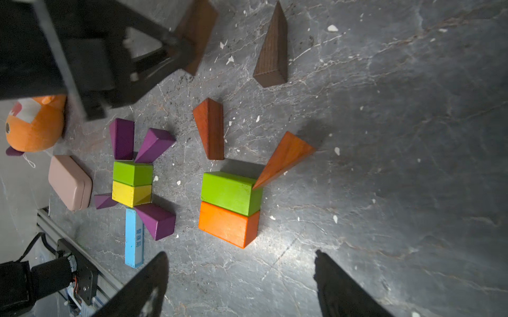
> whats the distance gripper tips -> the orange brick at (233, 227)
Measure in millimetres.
83 millimetres.
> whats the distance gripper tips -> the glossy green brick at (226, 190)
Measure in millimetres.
91 millimetres.
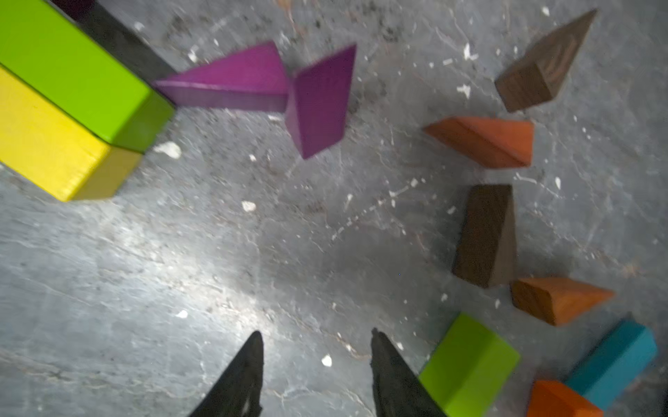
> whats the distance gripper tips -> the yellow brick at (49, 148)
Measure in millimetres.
134 millimetres.
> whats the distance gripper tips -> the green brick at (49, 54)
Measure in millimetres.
153 millimetres.
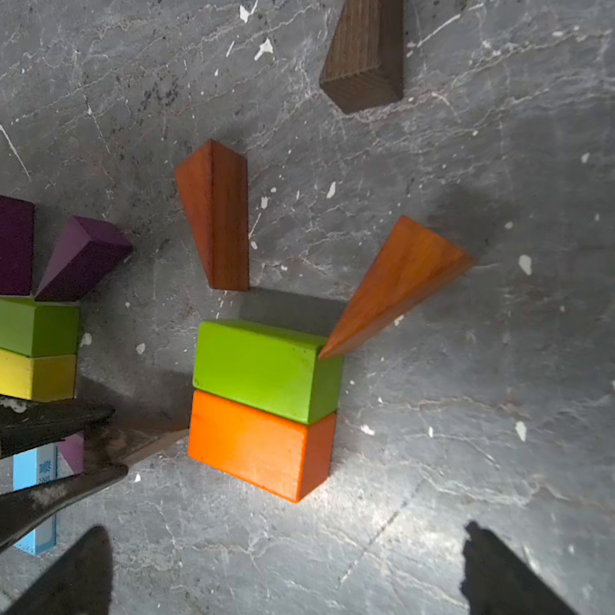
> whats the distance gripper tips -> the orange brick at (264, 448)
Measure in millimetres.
85 millimetres.
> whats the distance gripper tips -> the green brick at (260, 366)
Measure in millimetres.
91 millimetres.
